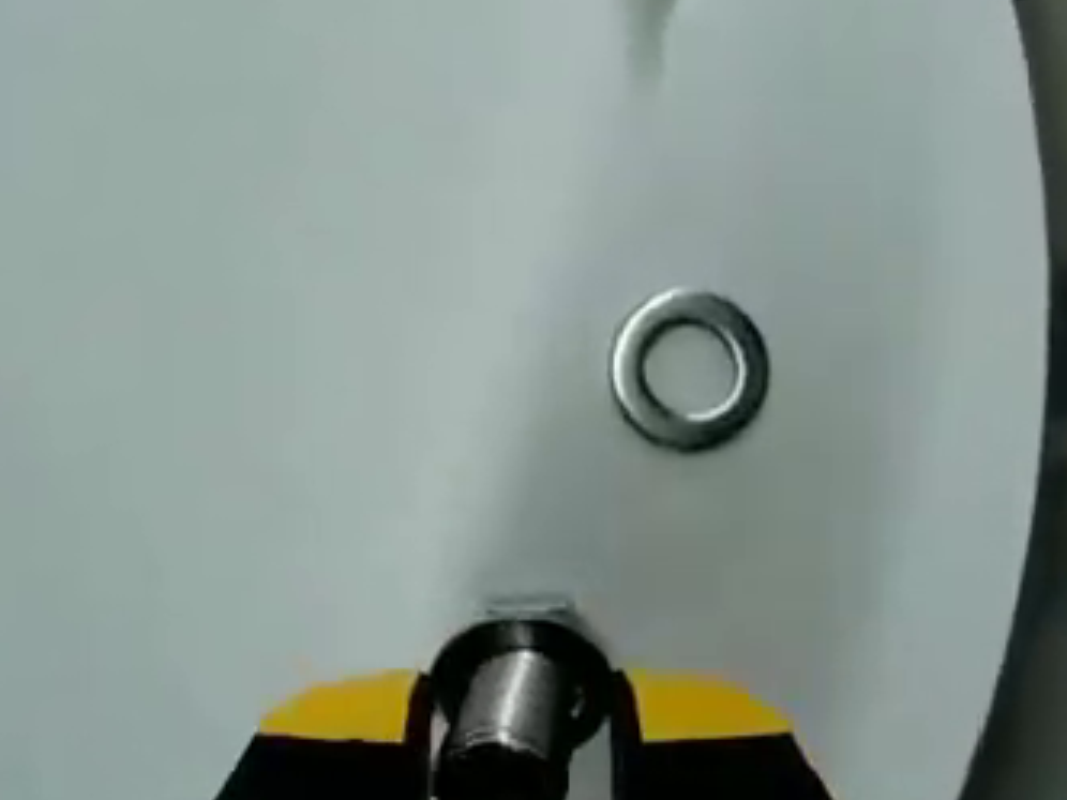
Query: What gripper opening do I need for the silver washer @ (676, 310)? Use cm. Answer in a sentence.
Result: From the image, the width of the silver washer @ (676, 310) is estimated at 3.8 cm.
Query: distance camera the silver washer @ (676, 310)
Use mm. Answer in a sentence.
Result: The estimated depth of the silver washer @ (676, 310) from the camera is 159 mm.
